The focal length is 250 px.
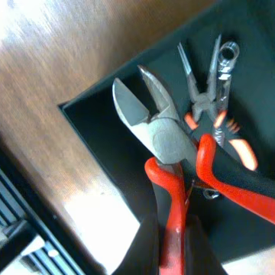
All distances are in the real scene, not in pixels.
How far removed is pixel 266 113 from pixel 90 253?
0.997 ft

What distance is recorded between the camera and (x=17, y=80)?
1.032ft

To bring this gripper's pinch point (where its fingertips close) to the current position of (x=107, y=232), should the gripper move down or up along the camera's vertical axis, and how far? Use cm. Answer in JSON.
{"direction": "down", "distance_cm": 9.5}

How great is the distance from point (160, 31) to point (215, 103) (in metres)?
0.091

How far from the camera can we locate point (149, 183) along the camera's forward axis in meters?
0.266

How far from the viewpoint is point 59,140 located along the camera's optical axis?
0.323m

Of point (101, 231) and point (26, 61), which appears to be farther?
point (101, 231)

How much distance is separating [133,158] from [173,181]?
7.60 inches

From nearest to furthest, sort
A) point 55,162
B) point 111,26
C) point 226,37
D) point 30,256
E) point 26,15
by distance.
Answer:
point 226,37, point 111,26, point 26,15, point 55,162, point 30,256

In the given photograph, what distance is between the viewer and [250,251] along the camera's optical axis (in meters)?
0.209

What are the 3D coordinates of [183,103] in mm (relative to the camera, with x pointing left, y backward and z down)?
(-50, -261, -36)

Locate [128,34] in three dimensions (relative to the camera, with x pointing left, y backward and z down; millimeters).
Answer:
(8, -258, -106)

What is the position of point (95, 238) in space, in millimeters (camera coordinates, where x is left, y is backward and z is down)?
(58, -357, 141)

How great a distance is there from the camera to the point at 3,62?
1.024 feet

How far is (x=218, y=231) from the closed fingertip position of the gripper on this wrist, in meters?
0.203

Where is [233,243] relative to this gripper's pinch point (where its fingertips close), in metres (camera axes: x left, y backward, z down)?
(-0.081, -0.139, 0.070)

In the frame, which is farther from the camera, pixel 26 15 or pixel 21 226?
pixel 21 226

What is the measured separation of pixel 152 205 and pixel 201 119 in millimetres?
103

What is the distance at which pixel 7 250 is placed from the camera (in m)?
0.332

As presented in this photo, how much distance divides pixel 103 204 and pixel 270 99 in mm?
239

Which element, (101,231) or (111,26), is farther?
(101,231)

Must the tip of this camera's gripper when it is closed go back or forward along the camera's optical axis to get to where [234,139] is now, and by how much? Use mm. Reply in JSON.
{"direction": "forward", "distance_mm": 140}

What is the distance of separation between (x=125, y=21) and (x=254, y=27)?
127 mm

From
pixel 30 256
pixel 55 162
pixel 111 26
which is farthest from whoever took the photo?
pixel 30 256

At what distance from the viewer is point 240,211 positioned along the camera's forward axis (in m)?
0.275

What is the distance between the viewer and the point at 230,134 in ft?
0.782

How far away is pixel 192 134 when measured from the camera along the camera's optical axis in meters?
0.268
